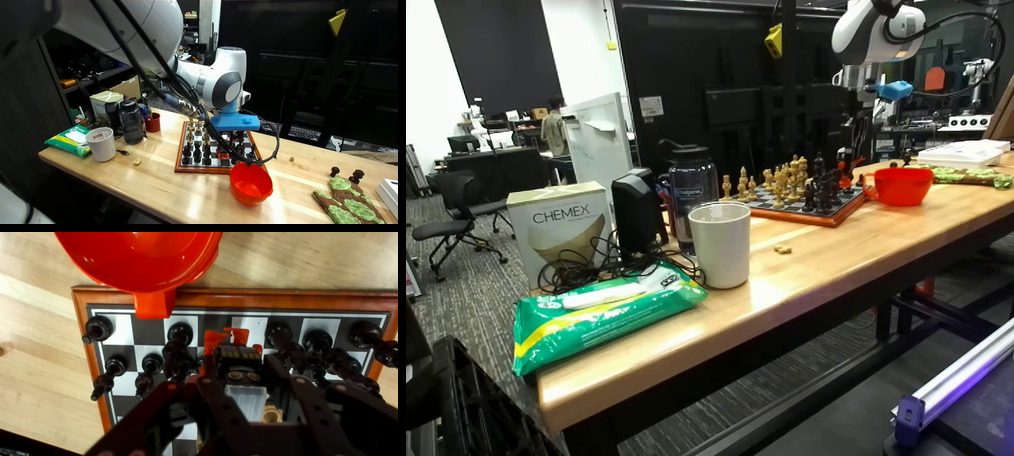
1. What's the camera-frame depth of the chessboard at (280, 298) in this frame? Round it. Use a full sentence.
In camera coordinates, the chessboard at (280, 298) has a depth of 25 centimetres.
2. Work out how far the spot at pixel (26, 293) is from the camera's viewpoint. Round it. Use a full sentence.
The camera sees the spot at pixel (26, 293) at a depth of 29 centimetres.
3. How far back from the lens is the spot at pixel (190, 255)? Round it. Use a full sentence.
The estimated depth of the spot at pixel (190, 255) from the camera is 22 centimetres.
